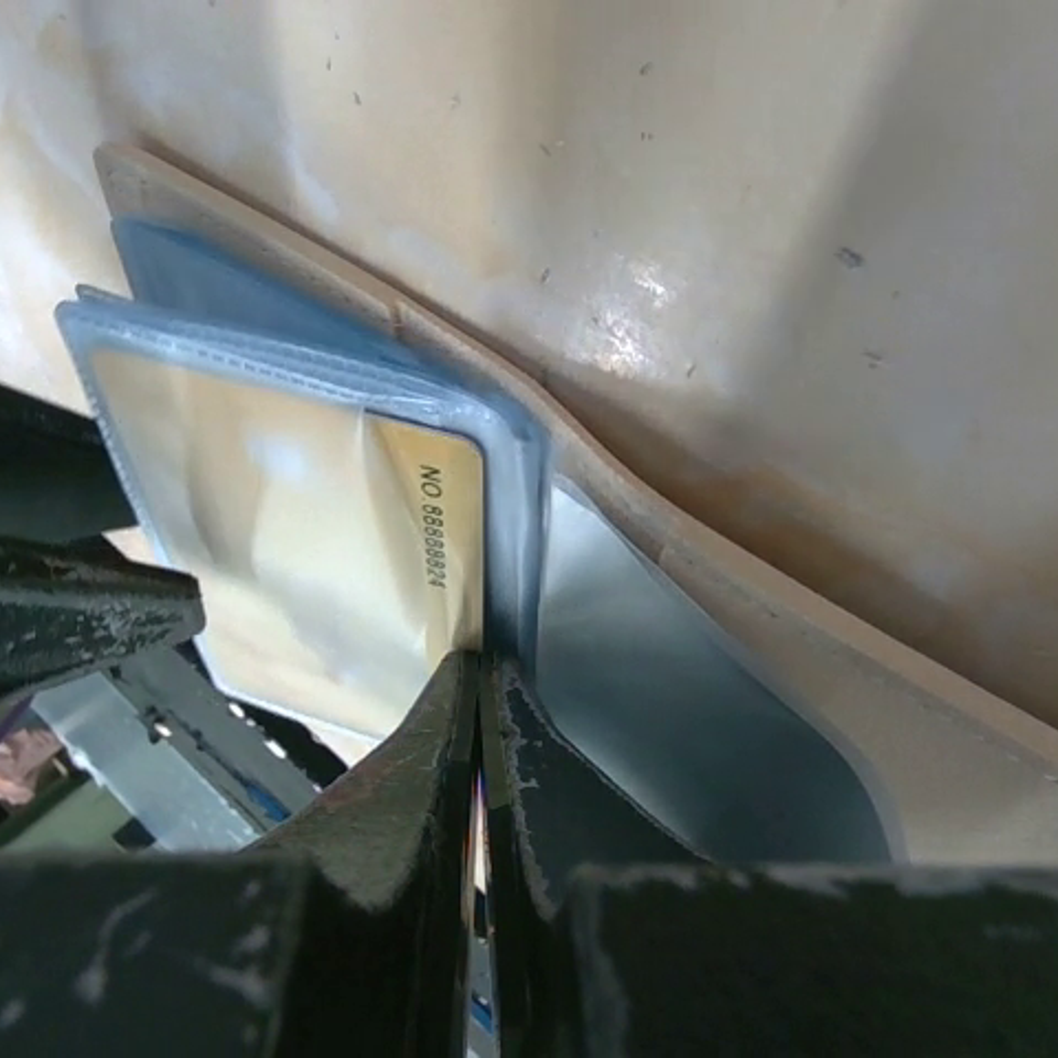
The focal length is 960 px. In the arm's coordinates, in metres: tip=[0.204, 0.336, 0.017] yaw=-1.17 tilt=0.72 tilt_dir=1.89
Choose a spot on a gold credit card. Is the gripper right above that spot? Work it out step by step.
Gold credit card: pixel (309, 497)
Where the gripper would land: (502, 648)
Error right in the image ≈ -0.019 m
Error up in the image ≈ 0.034 m
Image right, in the arm's axes = (cos(yaw), sin(yaw)) = (cos(-1.17), sin(-1.17)) = (0.390, -0.921)
Image up, in the arm's axes = (-sin(yaw), cos(yaw)) = (0.921, 0.390)
Move = error right * image right + error up * image up = -0.019 * (0.390, -0.921) + 0.034 * (0.921, 0.390) = (0.024, 0.031) m
New position = tip + move = (0.204, 0.336) + (0.024, 0.031) = (0.228, 0.367) m
Distance to move = sqrt(0.024^2 + 0.031^2) = 0.039 m
Lined up (within 0.02 m)? 0.039 >= 0.02, so no
